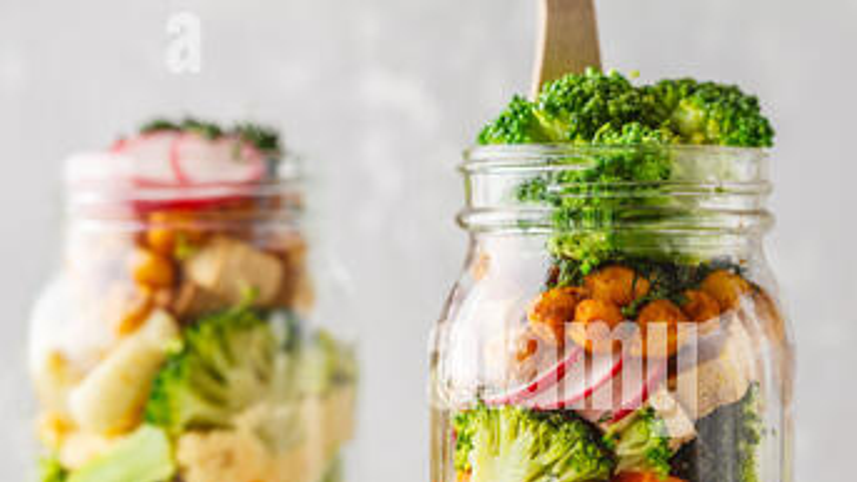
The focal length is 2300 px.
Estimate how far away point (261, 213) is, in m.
0.61
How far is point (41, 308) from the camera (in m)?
0.62
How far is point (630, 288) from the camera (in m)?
0.49
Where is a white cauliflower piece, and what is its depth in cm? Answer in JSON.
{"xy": [268, 448], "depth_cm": 60.1}
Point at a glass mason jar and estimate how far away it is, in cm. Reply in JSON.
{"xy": [610, 450], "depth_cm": 48.5}
